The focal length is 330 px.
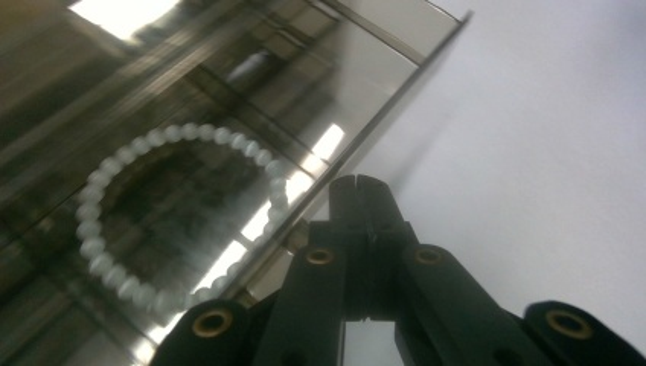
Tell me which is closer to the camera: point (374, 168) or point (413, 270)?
point (413, 270)

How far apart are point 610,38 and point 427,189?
0.736ft

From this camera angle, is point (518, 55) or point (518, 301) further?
point (518, 55)

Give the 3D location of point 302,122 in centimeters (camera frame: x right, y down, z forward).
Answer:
(-1.3, -3.8, 20.9)

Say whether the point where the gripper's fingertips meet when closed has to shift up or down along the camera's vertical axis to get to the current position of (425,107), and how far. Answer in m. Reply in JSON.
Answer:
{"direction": "up", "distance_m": 0.059}

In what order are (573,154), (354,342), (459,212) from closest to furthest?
(354,342)
(459,212)
(573,154)

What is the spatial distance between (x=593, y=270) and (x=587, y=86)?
0.472ft

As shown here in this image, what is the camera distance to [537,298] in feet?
0.60

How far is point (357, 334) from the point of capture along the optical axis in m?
0.17

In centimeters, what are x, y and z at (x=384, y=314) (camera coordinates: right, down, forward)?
(1.5, 3.2, 8.0)

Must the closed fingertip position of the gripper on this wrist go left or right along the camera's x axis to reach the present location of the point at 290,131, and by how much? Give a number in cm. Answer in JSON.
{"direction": "left", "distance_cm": 3.0}

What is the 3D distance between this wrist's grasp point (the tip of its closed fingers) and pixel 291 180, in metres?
0.09

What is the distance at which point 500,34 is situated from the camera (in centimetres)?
26.2

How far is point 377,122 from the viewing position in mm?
217

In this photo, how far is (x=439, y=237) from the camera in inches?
7.51

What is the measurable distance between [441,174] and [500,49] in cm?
12.7

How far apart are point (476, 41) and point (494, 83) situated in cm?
4.0

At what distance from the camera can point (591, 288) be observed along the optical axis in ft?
0.61

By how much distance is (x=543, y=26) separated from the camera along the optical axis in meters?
0.27

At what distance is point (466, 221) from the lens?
0.644 ft

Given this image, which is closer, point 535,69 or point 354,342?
point 354,342

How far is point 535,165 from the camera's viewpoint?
21.7 cm

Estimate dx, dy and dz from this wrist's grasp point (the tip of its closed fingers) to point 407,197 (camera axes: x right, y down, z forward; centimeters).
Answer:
(4.1, 0.1, 8.5)

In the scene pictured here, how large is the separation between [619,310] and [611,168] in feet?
0.31

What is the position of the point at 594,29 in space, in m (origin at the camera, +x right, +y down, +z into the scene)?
(0.227, -0.128, 0.274)

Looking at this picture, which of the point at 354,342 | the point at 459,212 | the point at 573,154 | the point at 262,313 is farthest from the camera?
the point at 573,154

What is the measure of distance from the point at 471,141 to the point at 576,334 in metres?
0.18
